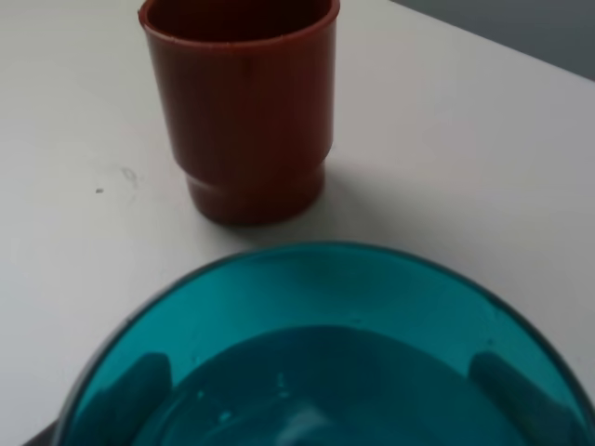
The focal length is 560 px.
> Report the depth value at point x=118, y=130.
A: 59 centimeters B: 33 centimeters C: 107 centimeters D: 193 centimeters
B
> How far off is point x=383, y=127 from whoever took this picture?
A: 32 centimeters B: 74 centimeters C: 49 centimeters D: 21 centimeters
A
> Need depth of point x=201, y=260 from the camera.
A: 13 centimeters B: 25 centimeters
B
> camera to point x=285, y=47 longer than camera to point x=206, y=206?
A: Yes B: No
B
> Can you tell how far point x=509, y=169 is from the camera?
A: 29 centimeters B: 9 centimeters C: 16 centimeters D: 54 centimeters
A
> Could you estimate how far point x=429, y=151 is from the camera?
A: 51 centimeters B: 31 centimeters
B
